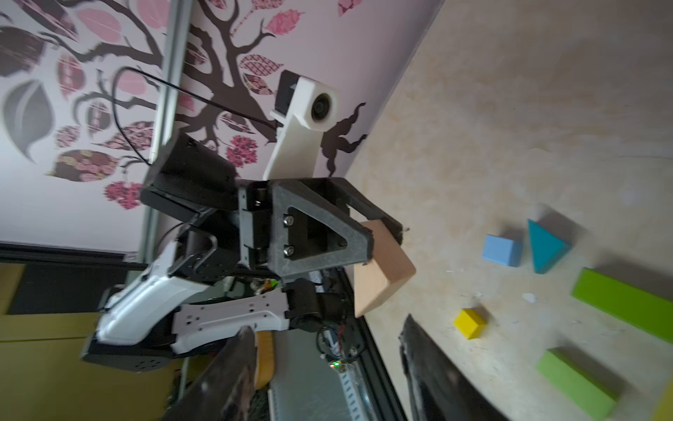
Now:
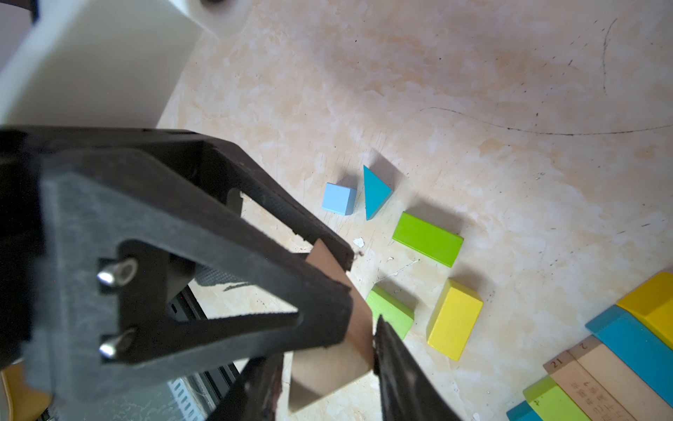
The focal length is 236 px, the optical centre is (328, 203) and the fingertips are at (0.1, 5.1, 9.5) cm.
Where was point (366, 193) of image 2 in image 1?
[533, 246]
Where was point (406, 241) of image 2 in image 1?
[592, 300]
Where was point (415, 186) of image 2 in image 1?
[605, 242]
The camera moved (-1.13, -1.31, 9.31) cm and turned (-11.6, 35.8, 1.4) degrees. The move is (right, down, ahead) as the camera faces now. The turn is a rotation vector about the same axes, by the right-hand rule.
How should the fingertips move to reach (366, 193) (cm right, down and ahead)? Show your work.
Match in image 1: (533, 246)
Lens distortion: small
With the camera's turn undone = (533, 246) rotated by (11.6, -35.8, -1.4) degrees = (348, 190)
Shift in x = 348 − 366 = -18 px
Pixels from centre = 348 − 328 = 20 px
Depth = (focal length × move right − pixels from centre × move ahead) / shift = (236 × (-1.13) − 20 × 9.31) / (-18) = (-266.68 − 186.2) / (-18) = -452.88 / (-18) = 25.2 cm
Right of the camera = (x − centre x) × depth / focal length = (366 − 328) × 25.2 / 236 = 4.1 cm
Down from the camera = (y − centre y) × depth / focal length = (193 − 203) × 25.2 / 236 = -1.1 cm
From the fingertips = (right, down, depth) − fingertips = (4.1, -1.1, 25.2) − (0.1, 5.1, 9.5) = (4.0, -6.2, 15.7) cm
Would the fingertips close on that exact spot? no
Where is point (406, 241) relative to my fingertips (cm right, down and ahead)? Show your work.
Match in image 1: (592, 300)
Lens distortion: small
With the camera's turn undone = (592, 300) rotated by (11.6, -35.8, -1.4) degrees = (376, 223)
Shift in x = 376 − 406 = -30 px
Pixels from centre = 376 − 328 = 48 px
Depth = (focal length × move right − pixels from centre × move ahead) / shift = (236 × (-1.13) − 48 × 9.31) / (-30) = (-266.68 − 446.88) / (-30) = -713.56 / (-30) = 23.8 cm
Right of the camera ≈ 7.9 cm
Down from the camera ≈ 3.5 cm
From the fingertips = (right, down, depth) − fingertips = (7.9, 3.5, 23.8) − (0.1, 5.1, 9.5) = (7.8, -1.6, 14.3) cm
Would the fingertips close on that exact spot? no
